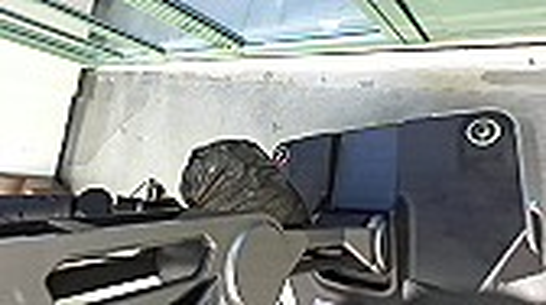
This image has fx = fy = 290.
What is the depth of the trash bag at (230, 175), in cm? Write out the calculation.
Actual span ~ 23.2 cm
Edge pixels: (186, 168), (292, 186)
Span in pixels = sqrt((292 - 186)**2 + (186 - 168)**2) = 108 px
Distance from the camera = focal length * actual span / span in pixels = 290 * 23.2 / 108 = 62.3 cm
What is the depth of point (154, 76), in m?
2.400
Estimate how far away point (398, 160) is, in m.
0.664
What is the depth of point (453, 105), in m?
0.875
